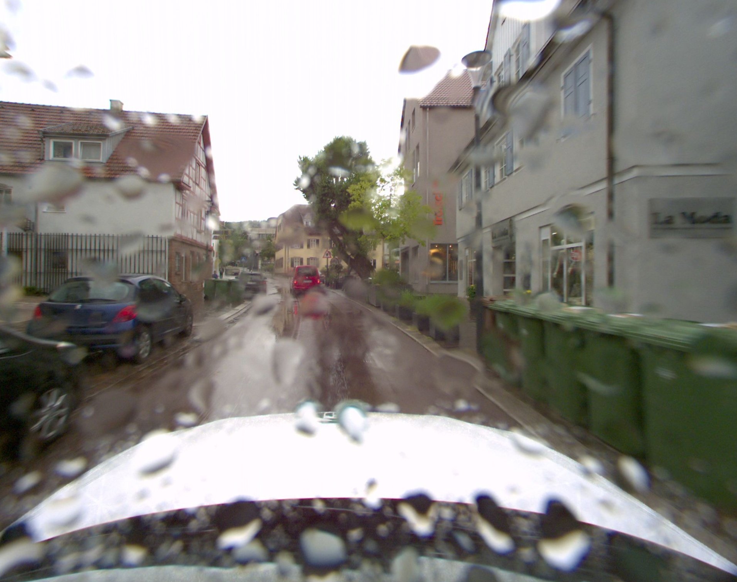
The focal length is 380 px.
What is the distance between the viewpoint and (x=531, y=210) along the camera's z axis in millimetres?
10409

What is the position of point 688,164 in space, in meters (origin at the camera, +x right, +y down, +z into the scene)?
(5.10, -2.03, 6.55)

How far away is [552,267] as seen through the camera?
9.62 m

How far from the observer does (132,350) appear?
222 inches

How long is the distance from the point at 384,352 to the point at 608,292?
13.1 ft

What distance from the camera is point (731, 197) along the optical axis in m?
6.60

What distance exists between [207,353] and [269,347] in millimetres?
1186

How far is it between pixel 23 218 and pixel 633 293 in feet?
73.5

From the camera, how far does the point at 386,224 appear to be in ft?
52.3

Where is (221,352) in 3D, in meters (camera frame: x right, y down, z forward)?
(-2.74, 1.12, 6.71)

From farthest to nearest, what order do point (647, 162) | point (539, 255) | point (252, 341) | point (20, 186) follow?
point (20, 186) > point (539, 255) > point (252, 341) > point (647, 162)

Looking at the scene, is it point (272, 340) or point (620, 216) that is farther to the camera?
point (272, 340)

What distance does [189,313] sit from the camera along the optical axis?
335 inches

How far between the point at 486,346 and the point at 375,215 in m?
10.1

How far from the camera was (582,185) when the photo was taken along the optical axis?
7934mm

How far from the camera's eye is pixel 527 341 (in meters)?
4.57

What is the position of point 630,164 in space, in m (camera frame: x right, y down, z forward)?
(4.26, -2.07, 6.59)

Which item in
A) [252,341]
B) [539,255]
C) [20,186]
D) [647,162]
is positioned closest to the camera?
[647,162]

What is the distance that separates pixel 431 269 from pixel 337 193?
32.5 ft

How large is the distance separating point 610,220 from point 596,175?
1.10m

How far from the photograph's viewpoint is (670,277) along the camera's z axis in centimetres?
666

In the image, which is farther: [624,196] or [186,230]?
[186,230]

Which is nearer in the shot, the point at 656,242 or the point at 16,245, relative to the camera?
the point at 656,242
